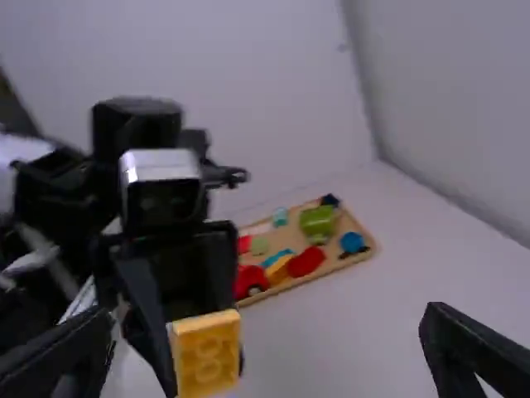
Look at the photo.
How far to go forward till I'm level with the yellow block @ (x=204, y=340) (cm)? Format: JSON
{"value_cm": 3.9}
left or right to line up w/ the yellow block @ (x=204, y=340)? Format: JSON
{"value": "left"}
